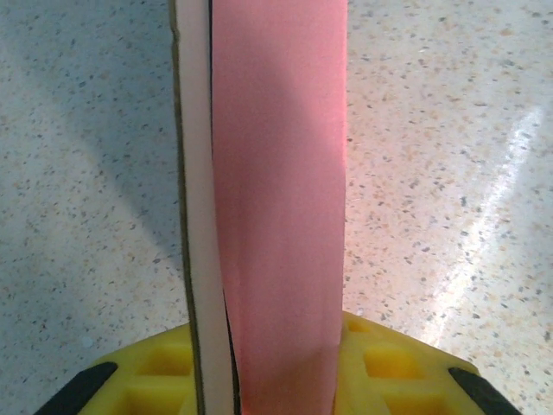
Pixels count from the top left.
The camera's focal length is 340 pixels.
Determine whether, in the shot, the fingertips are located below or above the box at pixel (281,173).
below
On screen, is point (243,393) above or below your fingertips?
below
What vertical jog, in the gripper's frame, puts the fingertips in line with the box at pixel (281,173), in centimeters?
up 5
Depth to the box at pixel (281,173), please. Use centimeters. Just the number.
7
